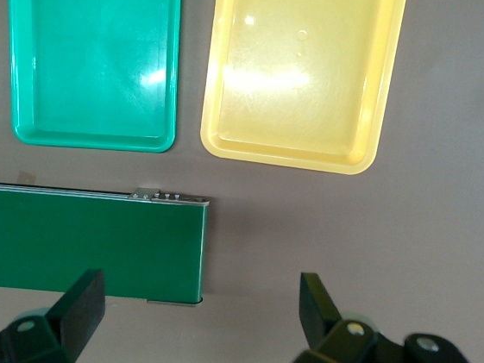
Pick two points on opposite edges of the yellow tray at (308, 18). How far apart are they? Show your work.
Physical span ≈ 26.4 cm
Edges: (211, 41), (392, 63)
Span in pixels = √((392 − 211)² + (63 − 41)²) = 182 px
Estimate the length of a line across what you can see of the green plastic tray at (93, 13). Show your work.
Physical span ≈ 25.2 cm
Edges: (10, 50), (178, 50)
Span in pixels = 178 − 10 = 168 px
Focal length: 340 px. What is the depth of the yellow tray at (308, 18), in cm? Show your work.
Distance from the camera = focal length × physical span / span in pixels = 340 × 26.4 / 182 = 49.3 cm
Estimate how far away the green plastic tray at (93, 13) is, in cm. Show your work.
Distance from the camera = focal length × physical span / span in pixels = 340 × 25.2 / 168 = 51.0 cm
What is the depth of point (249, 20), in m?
0.500
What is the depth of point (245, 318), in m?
0.570
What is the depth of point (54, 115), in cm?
53.0
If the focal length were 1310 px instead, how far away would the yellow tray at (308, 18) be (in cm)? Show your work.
Distance from the camera = focal length × physical span / span in pixels = 1310 × 26.4 / 182 = 190.0 cm
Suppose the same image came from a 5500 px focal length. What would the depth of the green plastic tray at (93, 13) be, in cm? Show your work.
Distance from the camera = focal length × physical span / span in pixels = 5500 × 25.2 / 168 = 825.0 cm
